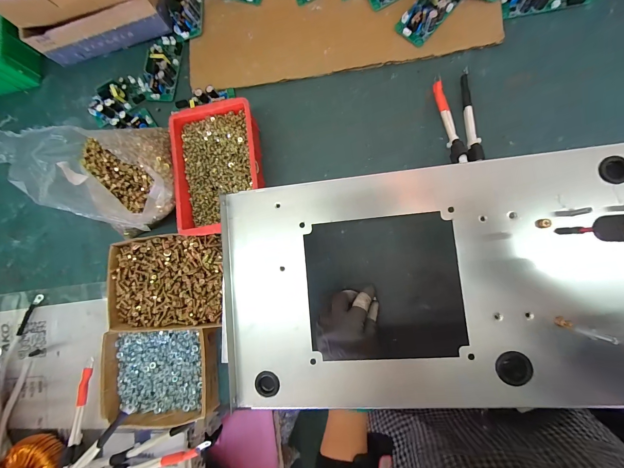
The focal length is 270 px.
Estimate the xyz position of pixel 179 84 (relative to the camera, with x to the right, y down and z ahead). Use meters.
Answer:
(-0.241, -0.272, 0.496)

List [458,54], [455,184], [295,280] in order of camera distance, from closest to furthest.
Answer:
[295,280] < [455,184] < [458,54]

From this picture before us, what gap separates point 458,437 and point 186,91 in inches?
28.05

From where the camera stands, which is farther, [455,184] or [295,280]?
[455,184]

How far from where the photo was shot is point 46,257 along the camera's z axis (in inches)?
20.32

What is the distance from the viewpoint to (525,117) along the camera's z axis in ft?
1.33

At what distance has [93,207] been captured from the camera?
1.297 ft

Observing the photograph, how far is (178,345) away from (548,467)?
1.687ft

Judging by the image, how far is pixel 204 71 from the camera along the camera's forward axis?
0.48 m

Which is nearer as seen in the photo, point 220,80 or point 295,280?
point 295,280

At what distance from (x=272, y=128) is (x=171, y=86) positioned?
0.696ft

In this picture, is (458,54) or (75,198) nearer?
(75,198)

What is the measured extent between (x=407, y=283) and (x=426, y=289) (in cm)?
2.7

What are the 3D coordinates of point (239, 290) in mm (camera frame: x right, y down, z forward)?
(-80, 62, 297)

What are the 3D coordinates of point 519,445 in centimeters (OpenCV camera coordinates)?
(27.4, 27.9, 36.0)

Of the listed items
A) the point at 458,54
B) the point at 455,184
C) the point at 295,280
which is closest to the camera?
the point at 295,280

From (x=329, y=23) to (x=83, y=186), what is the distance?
47.4 centimetres

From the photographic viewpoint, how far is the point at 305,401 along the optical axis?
29.3 cm

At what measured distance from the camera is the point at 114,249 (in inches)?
17.39

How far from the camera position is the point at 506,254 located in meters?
0.36

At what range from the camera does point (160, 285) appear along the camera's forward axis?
1.403 feet

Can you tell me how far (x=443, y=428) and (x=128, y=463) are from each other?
492mm

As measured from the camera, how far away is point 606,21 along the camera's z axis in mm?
400
